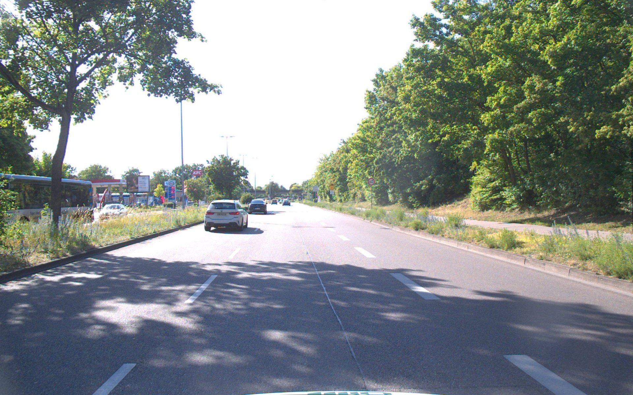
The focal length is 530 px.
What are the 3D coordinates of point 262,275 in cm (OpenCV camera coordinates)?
(-120, 156, 1078)

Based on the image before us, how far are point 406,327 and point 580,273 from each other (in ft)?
18.9

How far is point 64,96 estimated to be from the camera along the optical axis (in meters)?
18.3

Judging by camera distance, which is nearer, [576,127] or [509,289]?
[509,289]

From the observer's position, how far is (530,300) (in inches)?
319

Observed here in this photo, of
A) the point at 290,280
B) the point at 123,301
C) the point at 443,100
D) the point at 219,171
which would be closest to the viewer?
the point at 123,301

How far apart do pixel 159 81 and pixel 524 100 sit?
44.2ft

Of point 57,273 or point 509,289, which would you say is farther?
point 57,273

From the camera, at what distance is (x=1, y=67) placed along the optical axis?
16.0 m

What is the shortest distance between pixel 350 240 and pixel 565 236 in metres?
8.01

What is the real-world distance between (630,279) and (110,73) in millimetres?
16449

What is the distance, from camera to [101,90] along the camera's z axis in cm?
1780

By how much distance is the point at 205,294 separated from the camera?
8.63m

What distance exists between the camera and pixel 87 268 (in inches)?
469

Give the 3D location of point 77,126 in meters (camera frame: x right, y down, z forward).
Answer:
(-8.89, -2.34, 19.40)

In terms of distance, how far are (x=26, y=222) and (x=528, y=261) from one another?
43.2ft

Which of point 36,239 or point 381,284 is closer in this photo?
point 381,284

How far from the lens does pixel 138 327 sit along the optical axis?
6.43 metres

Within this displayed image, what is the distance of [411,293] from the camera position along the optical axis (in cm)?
862

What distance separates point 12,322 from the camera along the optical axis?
664 cm

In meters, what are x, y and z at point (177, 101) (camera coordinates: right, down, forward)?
(-5.08, -3.13, 18.72)

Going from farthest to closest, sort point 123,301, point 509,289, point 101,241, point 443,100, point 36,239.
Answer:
point 443,100 > point 101,241 > point 36,239 > point 509,289 > point 123,301

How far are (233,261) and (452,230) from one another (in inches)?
389
